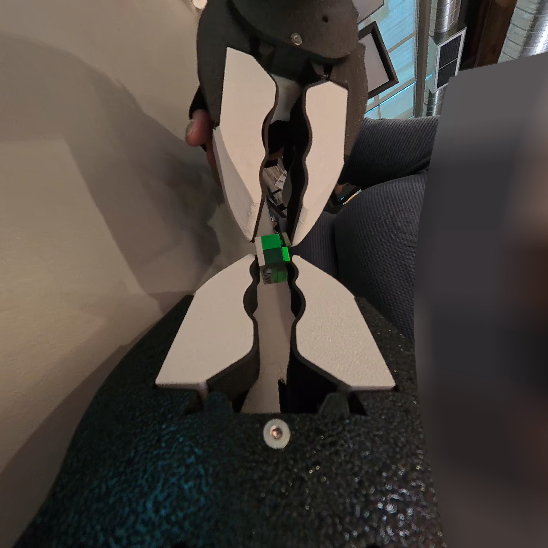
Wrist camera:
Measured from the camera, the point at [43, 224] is 3.5 in away.
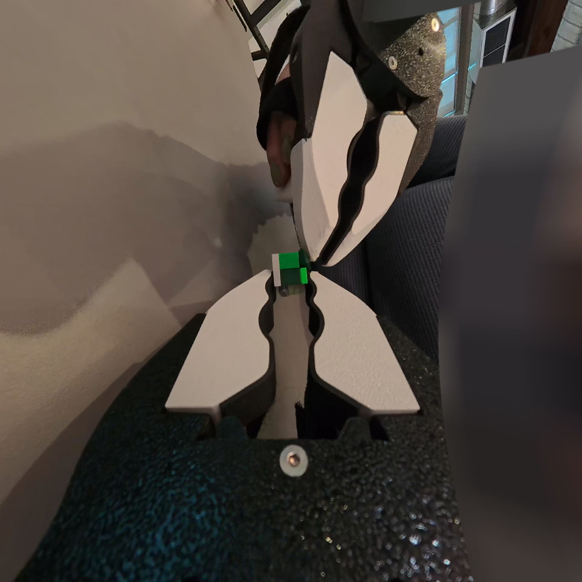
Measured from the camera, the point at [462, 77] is 160.8 in away.
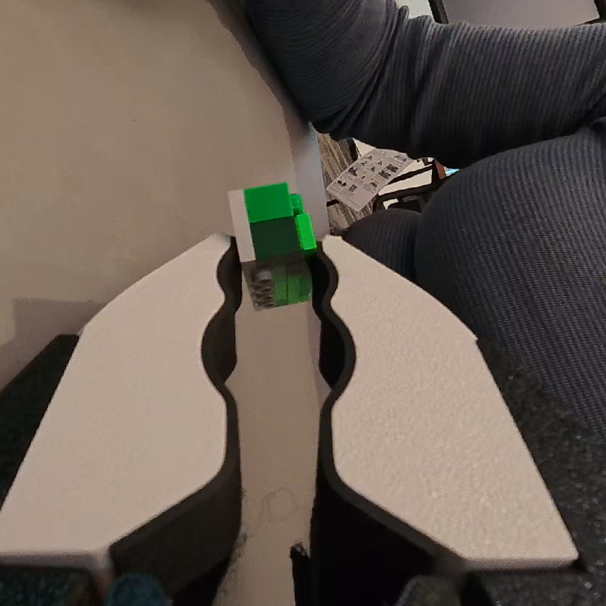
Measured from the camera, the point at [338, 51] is 15.1 in away.
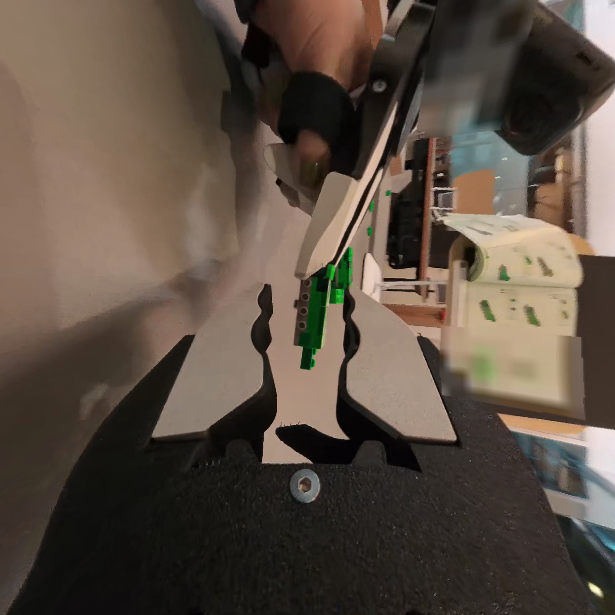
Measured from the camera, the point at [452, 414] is 2.6 in away.
